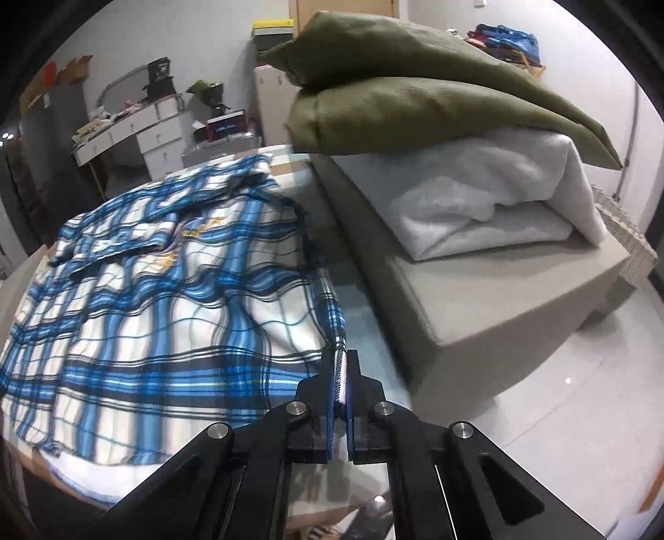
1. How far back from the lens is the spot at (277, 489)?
1.7 in
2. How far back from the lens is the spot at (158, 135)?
46.3 in
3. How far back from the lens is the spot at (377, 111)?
4.1 in
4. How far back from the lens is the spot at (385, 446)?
2.5 in
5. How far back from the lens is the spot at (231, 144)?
48.7 in
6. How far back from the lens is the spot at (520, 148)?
4.3 in
